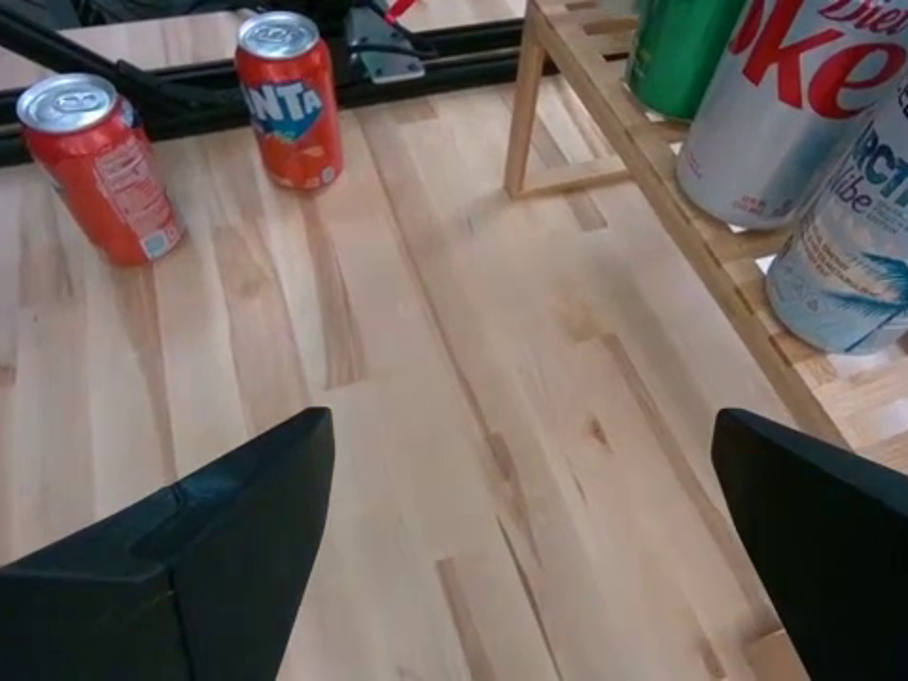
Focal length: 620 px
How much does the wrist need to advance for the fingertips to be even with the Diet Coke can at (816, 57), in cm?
13.2 cm
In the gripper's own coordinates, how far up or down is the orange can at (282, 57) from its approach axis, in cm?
Up by 8.5 cm
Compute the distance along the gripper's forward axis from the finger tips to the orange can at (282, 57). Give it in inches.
13.6 in
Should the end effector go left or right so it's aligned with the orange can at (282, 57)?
Left
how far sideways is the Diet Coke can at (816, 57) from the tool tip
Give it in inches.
Right by 4.1 in
